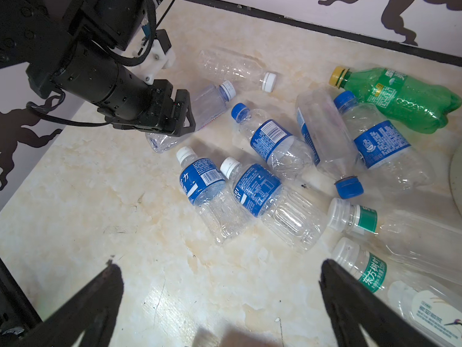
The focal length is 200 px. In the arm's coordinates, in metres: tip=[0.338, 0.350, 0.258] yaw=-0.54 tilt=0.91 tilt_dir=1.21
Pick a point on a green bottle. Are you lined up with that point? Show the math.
Green bottle: pixel (404, 99)
Where the gripper would land if it went straight down: (255, 258)
Error right in the picture: about 0.229 m
Error up in the picture: about 0.191 m
Picture right, in the arm's axes = (cos(yaw), sin(yaw)) = (cos(-0.54), sin(-0.54)) = (0.858, -0.514)
Picture up, in the arm's axes = (-sin(yaw), cos(yaw)) = (0.514, 0.858)
Move = error right * picture right + error up * picture up = 0.229 * (0.858, -0.514) + 0.191 * (0.514, 0.858) = (0.295, 0.046) m
Target = tip + move = (0.338, 0.350) + (0.295, 0.046) = (0.633, 0.396) m
Distance to move = sqrt(0.295^2 + 0.046^2) = 0.299 m
Lined up (within 0.02 m)? 0.299 >= 0.02, so no
